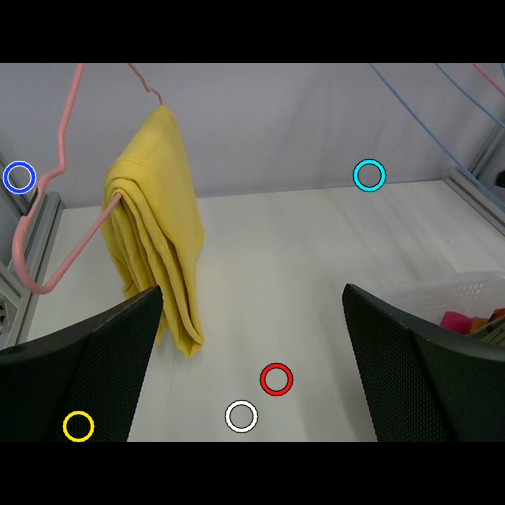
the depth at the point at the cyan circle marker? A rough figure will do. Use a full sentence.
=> The camera sees the point at the cyan circle marker at a depth of 0.82 metres.
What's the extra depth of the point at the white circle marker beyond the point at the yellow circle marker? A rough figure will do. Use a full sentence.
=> The point at the white circle marker sits deeper in the scene than the point at the yellow circle marker, by 0.34 metres.
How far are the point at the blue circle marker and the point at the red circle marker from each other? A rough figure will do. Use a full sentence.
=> The estimated distance from the point at the red circle marker to the point at the blue circle marker is 0.66 metres.
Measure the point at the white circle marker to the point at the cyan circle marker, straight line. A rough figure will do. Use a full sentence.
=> The Euclidean distance from the point at the white circle marker to the point at the cyan circle marker measures 0.68 metres.
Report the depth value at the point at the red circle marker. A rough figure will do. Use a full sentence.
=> The point at the red circle marker sits 0.45 metres from the camera.
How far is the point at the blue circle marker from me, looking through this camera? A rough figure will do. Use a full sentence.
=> The range from the camera to the point at the blue circle marker is 0.65 metres.
